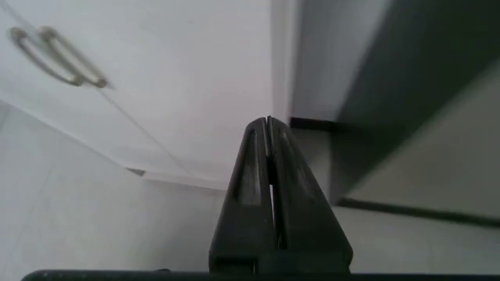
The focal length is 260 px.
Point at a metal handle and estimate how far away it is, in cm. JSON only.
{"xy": [49, 35], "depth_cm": 35.4}
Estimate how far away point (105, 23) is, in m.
0.318
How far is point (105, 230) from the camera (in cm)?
99.8
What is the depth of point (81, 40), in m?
0.356
